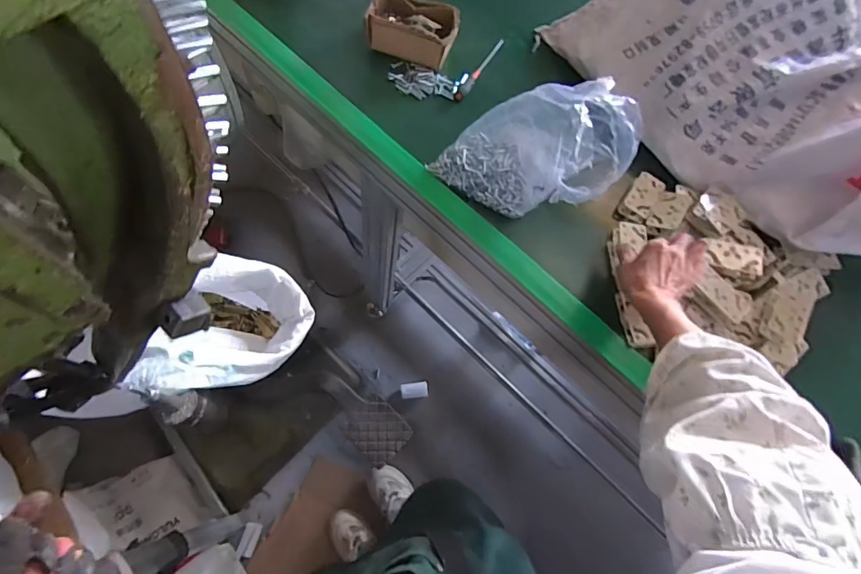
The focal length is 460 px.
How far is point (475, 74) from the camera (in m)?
0.82
